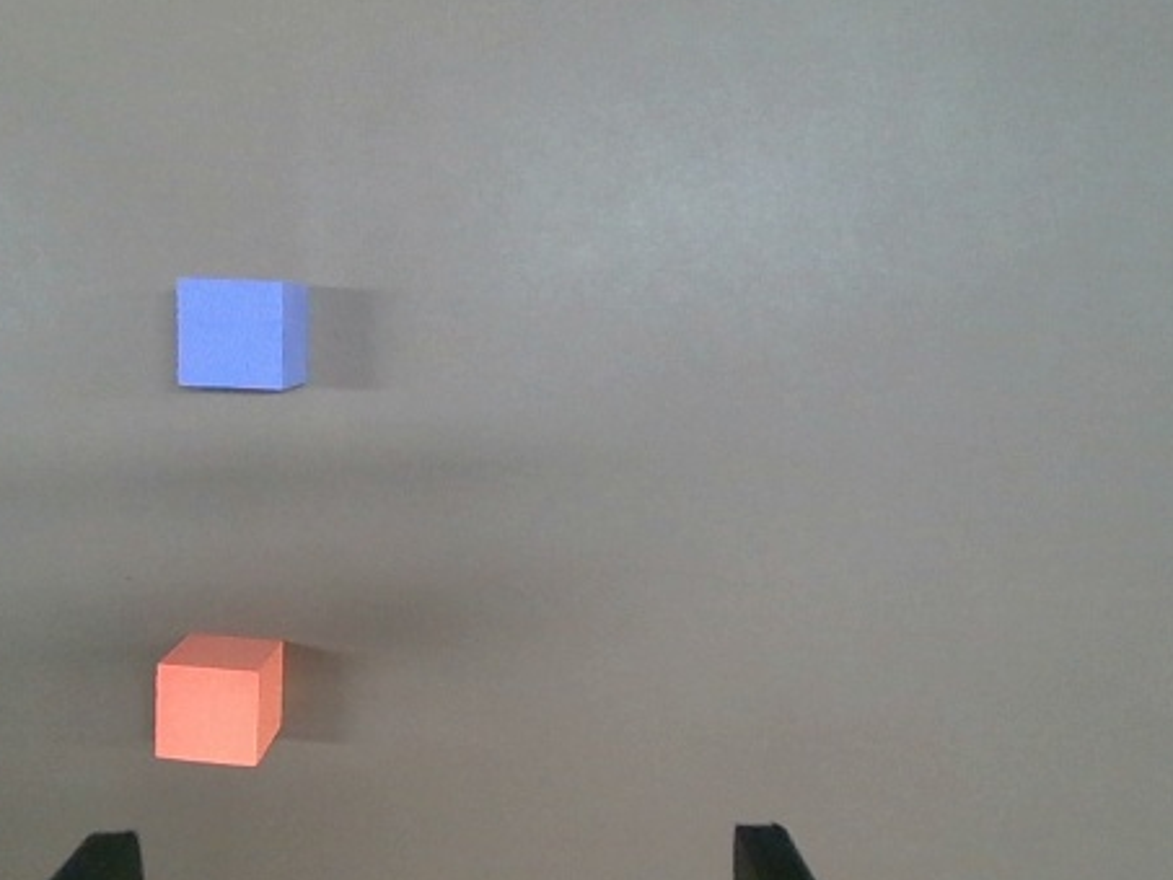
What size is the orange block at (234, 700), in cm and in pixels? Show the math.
True size ≈ 7.5 cm
Opposite edges: (155, 696), (282, 703)
Size in the image = √((282 − 155)² + (703 − 696)²) = 127 px
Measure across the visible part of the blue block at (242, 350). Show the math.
True size ≈ 6.0 cm
Opposite edges: (242, 280), (242, 389)
Size in the image = 389 − 280 = 109 px
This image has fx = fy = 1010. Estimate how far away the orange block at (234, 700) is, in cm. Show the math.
Depth = focal length × true size / size in the image = 1010 × 7.5 / 127 = 59.6 cm
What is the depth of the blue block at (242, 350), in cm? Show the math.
Depth = focal length × true size / size in the image = 1010 × 6.0 / 109 = 55.6 cm
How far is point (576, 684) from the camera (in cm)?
64.7
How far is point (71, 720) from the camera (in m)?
0.663
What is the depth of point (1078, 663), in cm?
63.3
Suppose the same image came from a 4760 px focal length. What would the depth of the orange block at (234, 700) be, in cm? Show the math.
Depth = focal length × true size / size in the image = 4760 × 7.5 / 127 = 281.1 cm
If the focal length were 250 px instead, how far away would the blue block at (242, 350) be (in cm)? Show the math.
Depth = focal length × true size / size in the image = 250 × 6.0 / 109 = 13.8 cm
